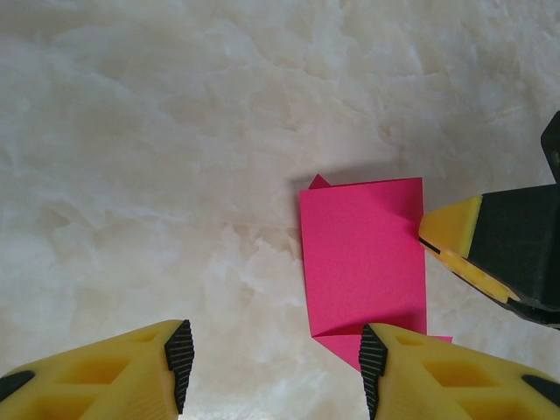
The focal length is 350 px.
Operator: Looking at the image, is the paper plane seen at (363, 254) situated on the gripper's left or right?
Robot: right
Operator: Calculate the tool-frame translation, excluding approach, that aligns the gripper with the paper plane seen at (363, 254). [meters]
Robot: right: 0.058 m; down: 0.054 m
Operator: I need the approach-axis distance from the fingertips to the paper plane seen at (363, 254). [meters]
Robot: 0.127 m
